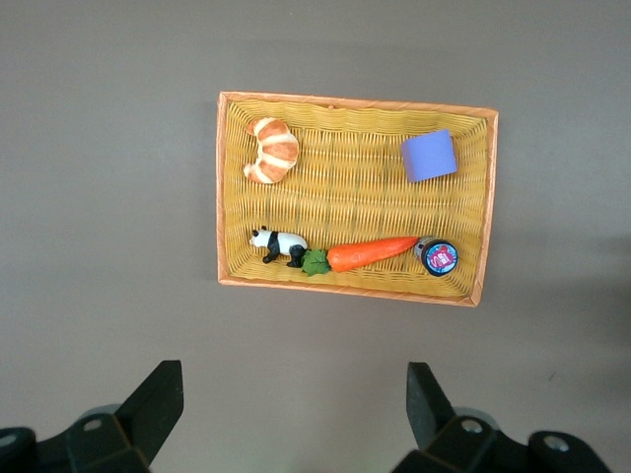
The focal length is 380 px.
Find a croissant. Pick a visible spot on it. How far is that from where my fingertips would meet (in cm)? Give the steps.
Where the fingertips would meet: at (294, 385), depth: about 16.4 cm
Croissant: at (279, 150), depth: about 56.4 cm
Forward = object depth - fingertip depth = 56.4 - 16.4 = 40.0 cm
Right of the fingertips: about -4.7 cm
Down from the fingertips: about -19.6 cm
Straight-line distance = sqrt(forward^2 + right^2 + down^2) = sqrt(40.0^2 + (-4.7)^2 + (-19.6)^2) = 44.8 cm
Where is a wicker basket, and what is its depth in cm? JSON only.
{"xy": [347, 192], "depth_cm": 61.4}
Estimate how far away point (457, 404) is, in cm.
64.9
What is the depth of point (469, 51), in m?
0.58
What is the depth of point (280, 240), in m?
0.60
